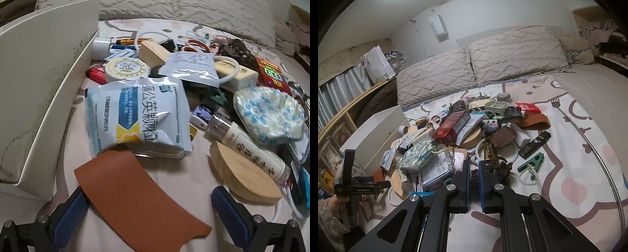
The brown leather sleeve at 136,197 appears at a camera distance of 9.3 cm.
The z-distance from the camera to the floral cloth pouch at 270,113 is 12.2 cm.
Of the spot at 195,148 and the white-and-blue medicine pouch at 136,115, the lower depth value goes to the white-and-blue medicine pouch at 136,115.
The spot at 40,189 is at a depth of 7.4 cm.
The distance from the camera to the spot at 32,172 is 6.6 cm.
From where the picture was taken, the spot at 206,171 is about 12.2 cm away.
The distance between the lens and the spot at 132,82 is 12.9 cm.
From the viewpoint of this photo, the spot at 232,111 is 15.4 cm away.
